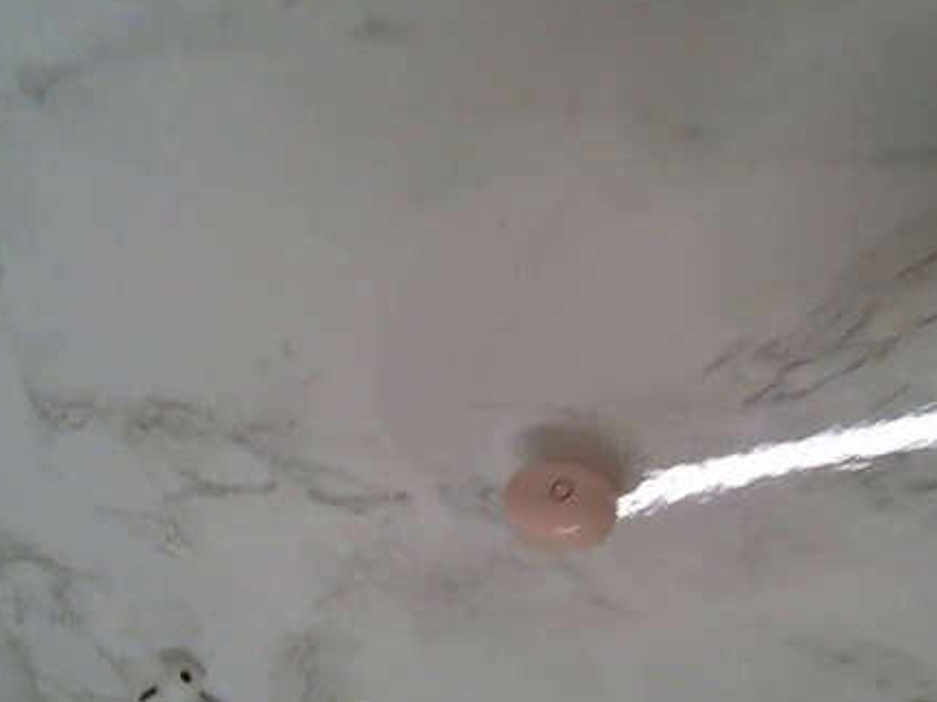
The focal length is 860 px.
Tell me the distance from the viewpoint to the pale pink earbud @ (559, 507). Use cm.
15.6 cm

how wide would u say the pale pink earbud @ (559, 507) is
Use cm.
2.1 cm

